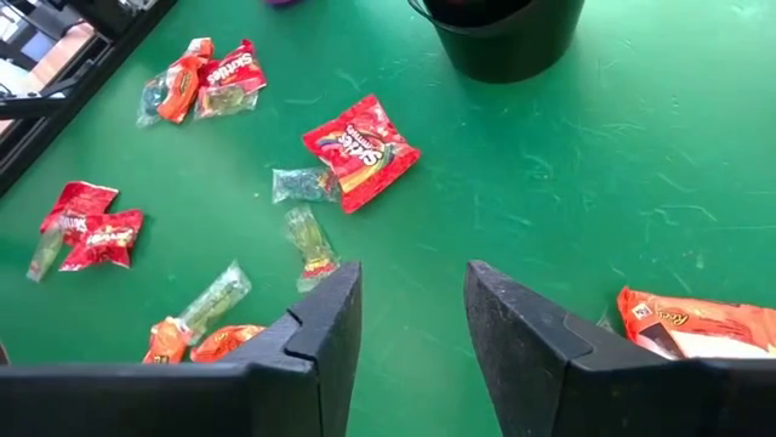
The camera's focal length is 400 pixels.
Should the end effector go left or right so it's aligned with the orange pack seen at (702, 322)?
right
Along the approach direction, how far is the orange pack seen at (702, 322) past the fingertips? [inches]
3.6
